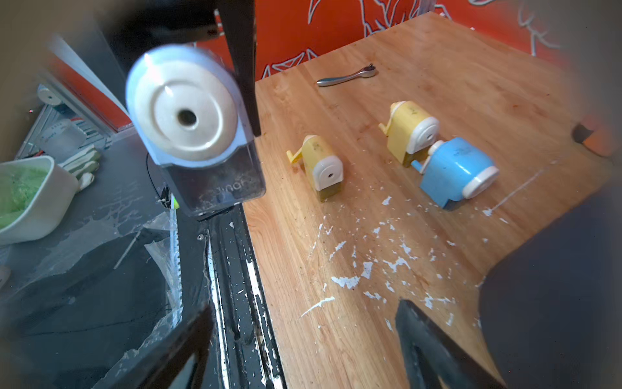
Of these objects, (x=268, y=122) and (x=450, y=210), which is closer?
(x=450, y=210)

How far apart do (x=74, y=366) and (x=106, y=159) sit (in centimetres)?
42.3

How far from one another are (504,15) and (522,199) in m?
0.500

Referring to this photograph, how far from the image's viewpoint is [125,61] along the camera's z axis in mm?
113

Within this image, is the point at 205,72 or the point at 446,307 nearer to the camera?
the point at 205,72

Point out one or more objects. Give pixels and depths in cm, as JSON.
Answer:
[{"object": "blue pencil sharpener", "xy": [189, 114], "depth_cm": 10.5}]

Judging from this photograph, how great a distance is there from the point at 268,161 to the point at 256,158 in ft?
1.088

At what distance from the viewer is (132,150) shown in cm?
54.3

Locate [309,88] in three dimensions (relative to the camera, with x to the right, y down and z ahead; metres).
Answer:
(0.013, -0.250, 0.574)

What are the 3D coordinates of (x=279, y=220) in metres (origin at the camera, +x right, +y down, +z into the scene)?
(-0.044, 0.049, 0.375)

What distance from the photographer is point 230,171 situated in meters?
0.127

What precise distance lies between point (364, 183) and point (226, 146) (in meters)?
0.311

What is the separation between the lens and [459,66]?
524 mm

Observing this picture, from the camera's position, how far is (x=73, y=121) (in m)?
0.598

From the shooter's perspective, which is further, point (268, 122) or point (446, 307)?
point (268, 122)

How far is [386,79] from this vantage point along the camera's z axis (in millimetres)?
543

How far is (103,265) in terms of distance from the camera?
0.379m

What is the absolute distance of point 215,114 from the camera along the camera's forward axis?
10.5 centimetres
